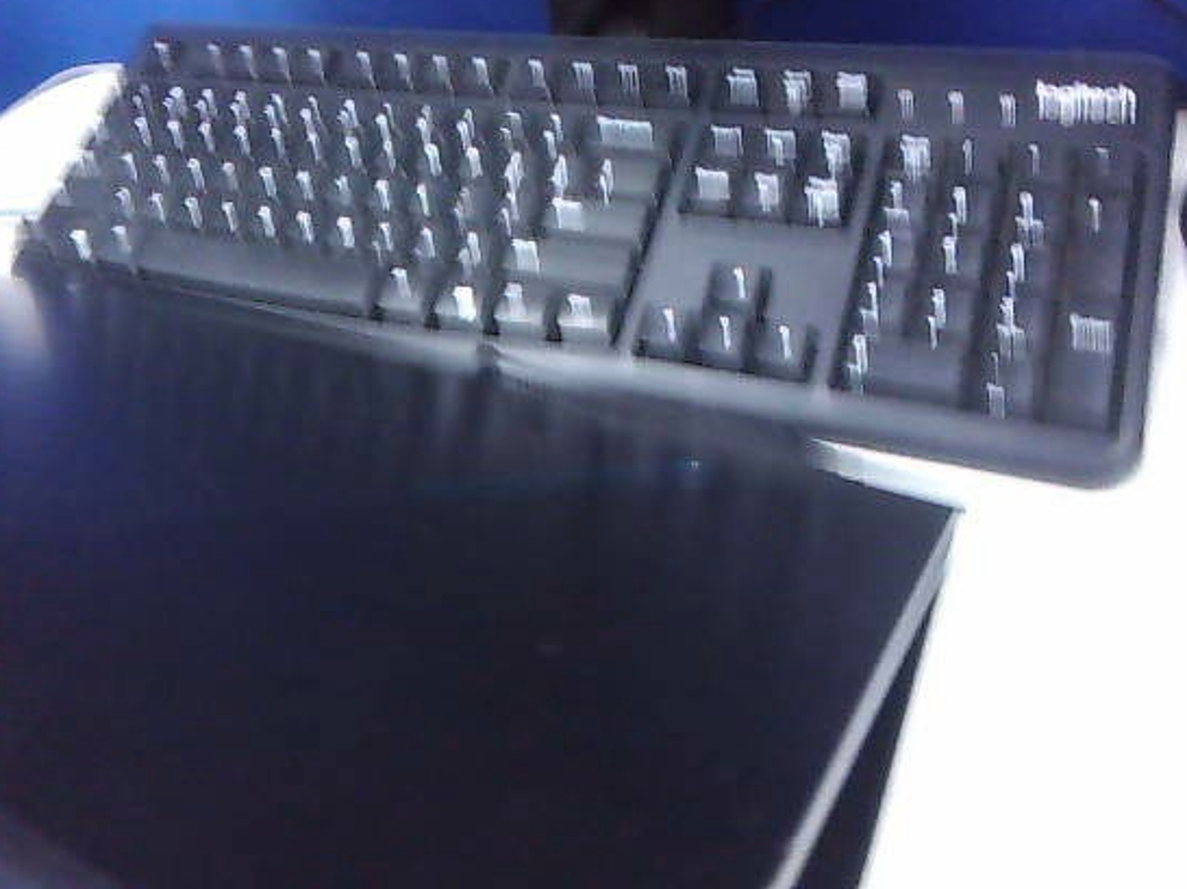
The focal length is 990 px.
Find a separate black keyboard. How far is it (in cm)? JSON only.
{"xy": [892, 248], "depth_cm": 31.2}
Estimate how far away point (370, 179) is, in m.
0.391
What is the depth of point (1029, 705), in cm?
23.2
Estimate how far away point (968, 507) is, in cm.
27.7
